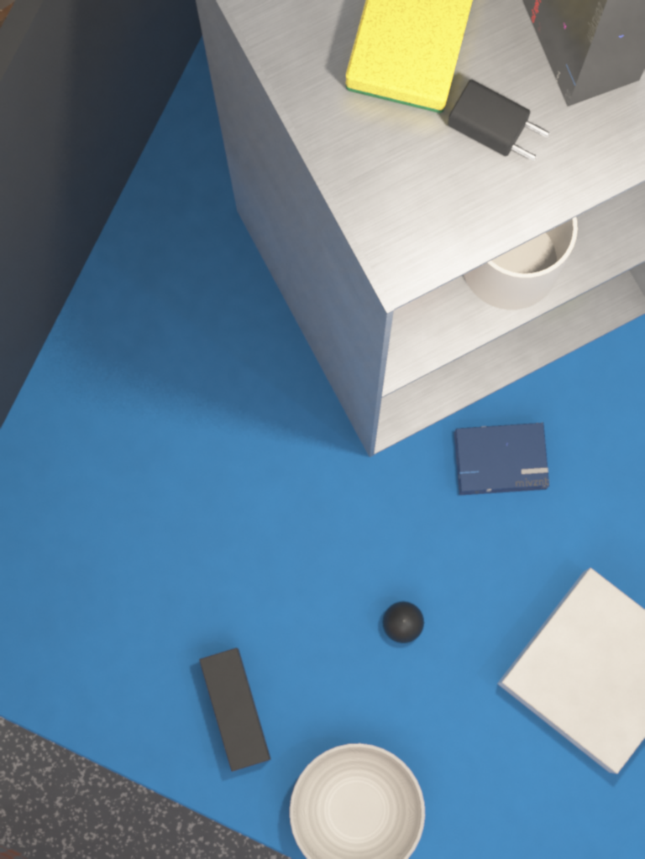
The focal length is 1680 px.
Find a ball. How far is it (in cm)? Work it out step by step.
Pixel: (403, 622)
Endpoints: (382, 622), (423, 622)
Size in the image = 423 - 382 = 41 px
Physical size ~ 4.1 cm
Depth = focal length * physical size / size in the image = 1680 * 4.1 / 41 = 168.0 cm
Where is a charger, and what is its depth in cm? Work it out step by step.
Pixel: (492, 119)
Endpoints: (487, 146), (512, 100)
Size in the image = sqrt((512 - 487)**2 + (146 - 100)**2) = 52 px
Physical size ~ 3.5 cm
Depth = focal length * physical size / size in the image = 1680 * 3.5 / 52 = 113.1 cm
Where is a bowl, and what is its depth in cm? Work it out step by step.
Pixel: (357, 805)
Endpoints: (291, 801), (423, 801)
Size in the image = 423 - 291 = 132 px
Physical size ~ 13.0 cm
Depth = focal length * physical size / size in the image = 1680 * 13.0 / 132 = 165.5 cm
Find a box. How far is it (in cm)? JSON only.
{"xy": [588, 671], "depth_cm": 166.9}
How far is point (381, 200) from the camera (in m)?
1.152
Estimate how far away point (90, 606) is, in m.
1.735
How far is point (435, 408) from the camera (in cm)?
176.2
